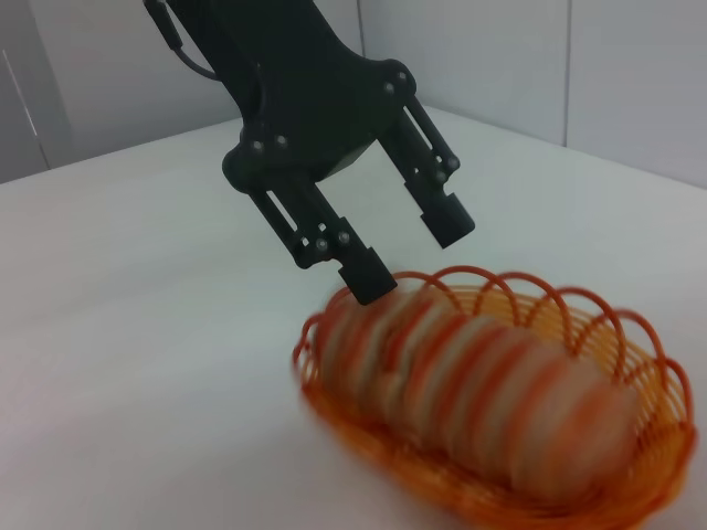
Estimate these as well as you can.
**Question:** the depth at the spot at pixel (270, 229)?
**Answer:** Depth: 56.9 cm.

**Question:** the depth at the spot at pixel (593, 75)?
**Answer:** Depth: 59.2 cm.

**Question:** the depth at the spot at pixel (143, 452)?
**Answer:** Depth: 34.5 cm.

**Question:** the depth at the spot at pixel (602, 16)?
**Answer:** Depth: 56.4 cm.

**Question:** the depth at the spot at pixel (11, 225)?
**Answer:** Depth: 64.7 cm.

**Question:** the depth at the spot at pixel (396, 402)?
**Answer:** Depth: 27.0 cm.

